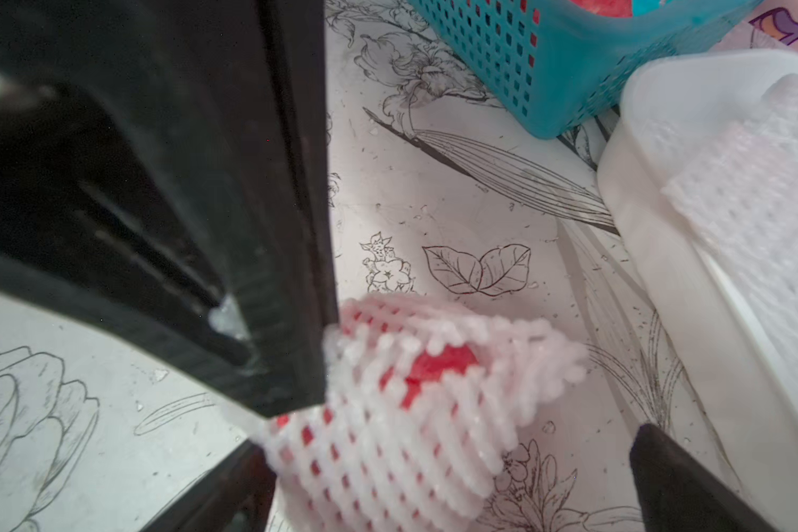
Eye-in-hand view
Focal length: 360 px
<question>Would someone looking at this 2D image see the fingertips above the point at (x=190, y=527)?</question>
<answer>Yes.</answer>
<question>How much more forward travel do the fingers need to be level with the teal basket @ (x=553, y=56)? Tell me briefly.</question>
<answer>Roughly 0.151 m ahead of the tips.</answer>
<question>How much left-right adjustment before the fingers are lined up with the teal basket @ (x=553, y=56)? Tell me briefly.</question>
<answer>Should be 0.051 m right.</answer>
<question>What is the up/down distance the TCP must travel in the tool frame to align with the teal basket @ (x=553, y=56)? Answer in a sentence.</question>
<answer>The teal basket @ (x=553, y=56) is 0.086 m up.</answer>
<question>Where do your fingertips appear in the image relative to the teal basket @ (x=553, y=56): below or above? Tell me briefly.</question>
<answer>The fingertips appear below the teal basket @ (x=553, y=56) in the image.</answer>
